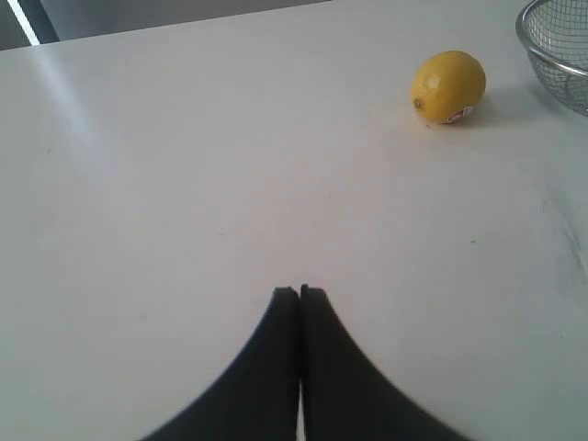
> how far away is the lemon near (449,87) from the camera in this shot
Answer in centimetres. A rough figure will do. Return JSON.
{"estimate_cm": 36}
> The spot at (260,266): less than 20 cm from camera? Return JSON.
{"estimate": false}
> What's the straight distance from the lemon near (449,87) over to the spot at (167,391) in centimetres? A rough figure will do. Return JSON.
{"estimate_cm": 29}
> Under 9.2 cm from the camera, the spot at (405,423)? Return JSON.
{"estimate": true}
